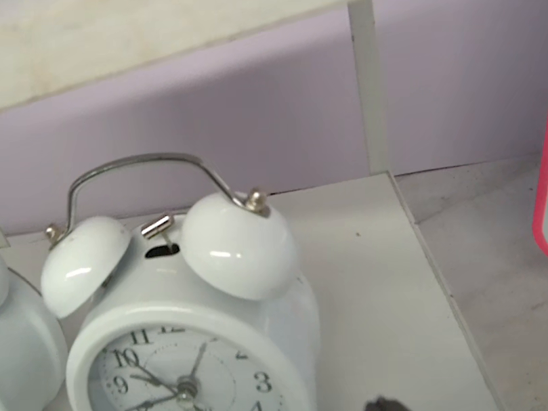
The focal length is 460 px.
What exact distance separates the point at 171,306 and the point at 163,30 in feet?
0.291

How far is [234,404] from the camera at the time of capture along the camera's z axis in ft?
0.521

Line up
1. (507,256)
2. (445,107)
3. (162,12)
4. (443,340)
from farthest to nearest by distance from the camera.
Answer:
(445,107)
(507,256)
(443,340)
(162,12)

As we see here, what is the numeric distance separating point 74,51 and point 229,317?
0.089 m

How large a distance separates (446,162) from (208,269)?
0.485 metres

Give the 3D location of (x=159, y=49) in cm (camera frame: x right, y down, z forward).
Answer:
(-1.5, -1.9, 5.8)

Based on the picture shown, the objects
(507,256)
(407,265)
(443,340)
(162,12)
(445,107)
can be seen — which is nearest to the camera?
(162,12)

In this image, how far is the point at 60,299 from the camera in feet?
0.444

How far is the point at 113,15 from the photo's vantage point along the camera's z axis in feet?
0.182

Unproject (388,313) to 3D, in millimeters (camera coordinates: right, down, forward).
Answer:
(46, 44, 230)

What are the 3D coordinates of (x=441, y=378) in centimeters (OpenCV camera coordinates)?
(5.8, 6.0, 20.3)

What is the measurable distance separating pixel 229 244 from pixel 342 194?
17.9 centimetres

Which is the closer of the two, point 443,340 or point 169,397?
point 169,397

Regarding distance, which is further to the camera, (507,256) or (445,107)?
(445,107)

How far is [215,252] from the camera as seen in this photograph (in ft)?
0.426

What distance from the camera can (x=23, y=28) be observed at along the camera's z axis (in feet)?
0.181

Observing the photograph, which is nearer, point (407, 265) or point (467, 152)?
point (407, 265)

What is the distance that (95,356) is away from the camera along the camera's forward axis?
14.4 cm

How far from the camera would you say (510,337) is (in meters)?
0.407

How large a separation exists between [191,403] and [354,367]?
8.0 cm

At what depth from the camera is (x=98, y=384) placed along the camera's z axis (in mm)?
151

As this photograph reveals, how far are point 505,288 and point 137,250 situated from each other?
369mm

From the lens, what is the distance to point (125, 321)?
0.429 ft
